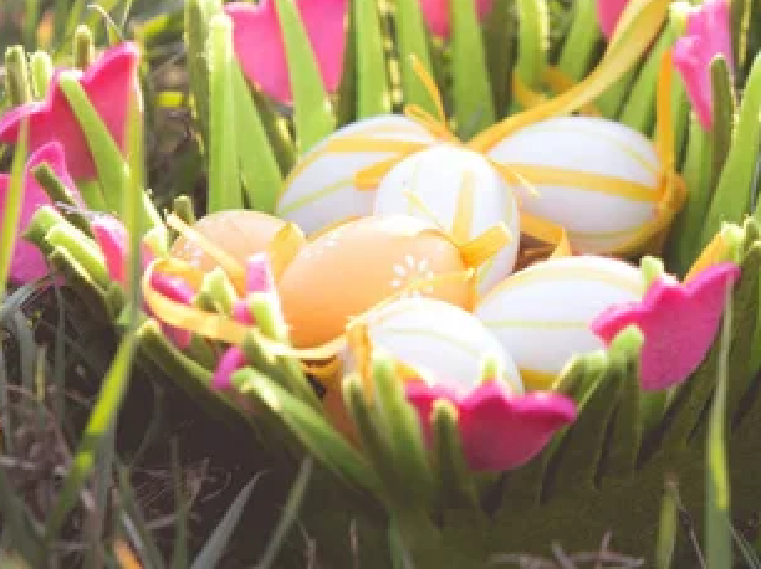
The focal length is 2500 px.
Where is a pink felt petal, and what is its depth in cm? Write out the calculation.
Pixel: (498, 421)
Edges: (411, 403), (575, 418)
Span in pixels = √((575 − 411)² + (418 − 403)²) = 165 px
Physical span ≈ 4.4 cm
Depth = focal length × physical span ÷ span in pixels = 2500 × 4.4 ÷ 165 = 66.7 cm
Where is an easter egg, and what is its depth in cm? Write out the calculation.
Pixel: (366, 274)
Edges: (282, 301), (453, 247)
Span in pixels = √((453 − 282)² + (301 − 247)²) = 179 px
Physical span ≈ 5.3 cm
Depth = focal length × physical span ÷ span in pixels = 2500 × 5.3 ÷ 179 = 74.0 cm
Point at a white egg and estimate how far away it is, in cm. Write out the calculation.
Pixel: (588, 180)
Edges: (503, 140), (655, 212)
Span in pixels = √((655 − 503)² + (212 − 140)²) = 168 px
Physical span ≈ 5.4 cm
Depth = focal length × physical span ÷ span in pixels = 2500 × 5.4 ÷ 168 = 80.4 cm
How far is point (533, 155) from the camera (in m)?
0.810
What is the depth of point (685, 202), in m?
0.819
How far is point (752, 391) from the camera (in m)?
0.731
